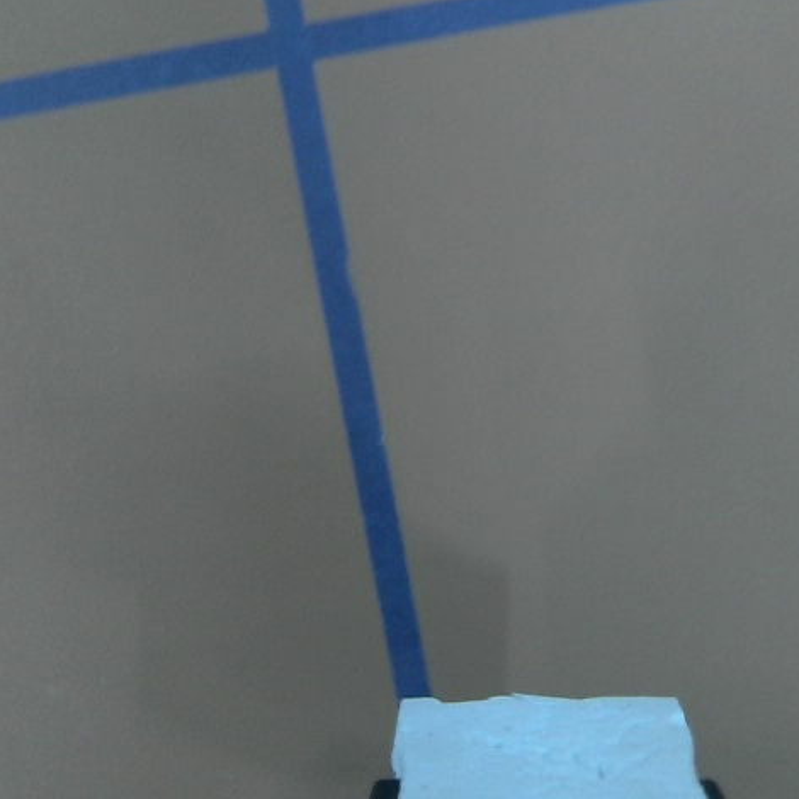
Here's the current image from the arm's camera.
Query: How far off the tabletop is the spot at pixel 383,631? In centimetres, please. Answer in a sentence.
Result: The spot at pixel 383,631 is 0.0 cm above the tabletop.
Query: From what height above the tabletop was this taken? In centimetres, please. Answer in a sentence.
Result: The lens's height over the tabletop is 22.4 cm.
